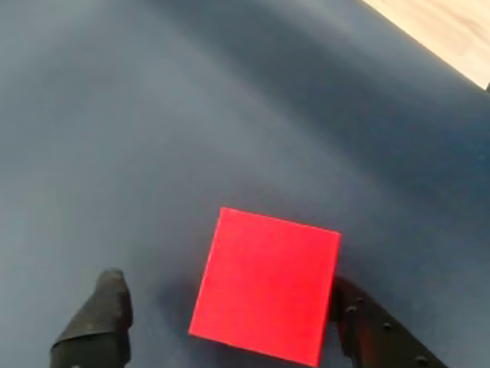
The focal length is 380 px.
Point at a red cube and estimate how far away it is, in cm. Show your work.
Location: (265, 286)
Edge pixels: (252, 351), (285, 220)
Apparent size = sqrt((285 - 252)**2 + (351 - 220)**2) = 135 px
Real size ~ 4.0 cm
Depth = focal length * real size / apparent size = 380 * 4.0 / 135 = 11.3 cm
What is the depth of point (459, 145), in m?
0.156
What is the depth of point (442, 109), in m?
0.160
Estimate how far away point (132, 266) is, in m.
0.149
